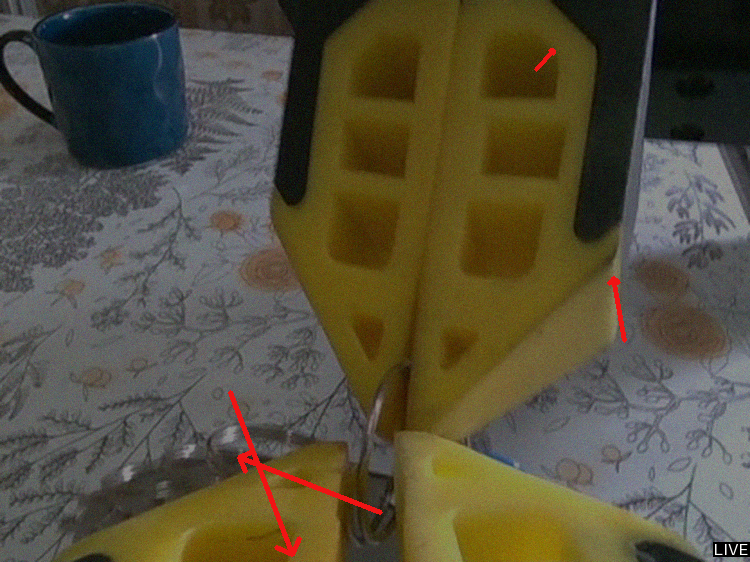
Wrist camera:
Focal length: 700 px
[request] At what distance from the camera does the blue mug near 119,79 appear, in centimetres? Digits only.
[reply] 41.9
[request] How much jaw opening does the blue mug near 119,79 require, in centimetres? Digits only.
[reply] 11.6
